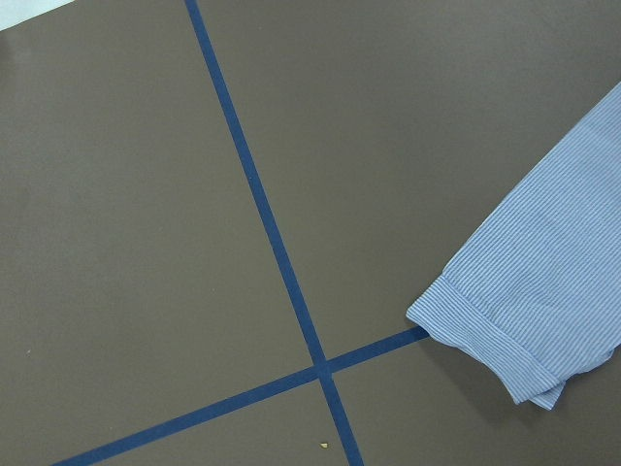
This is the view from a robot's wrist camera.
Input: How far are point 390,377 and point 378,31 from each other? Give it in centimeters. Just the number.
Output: 29.1
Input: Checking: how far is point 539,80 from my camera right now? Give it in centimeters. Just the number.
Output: 37.4
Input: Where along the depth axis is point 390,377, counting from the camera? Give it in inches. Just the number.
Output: 13.2
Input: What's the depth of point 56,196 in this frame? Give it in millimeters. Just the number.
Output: 391
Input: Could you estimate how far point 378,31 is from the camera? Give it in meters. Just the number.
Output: 0.396
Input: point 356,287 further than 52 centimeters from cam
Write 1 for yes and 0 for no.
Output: 0
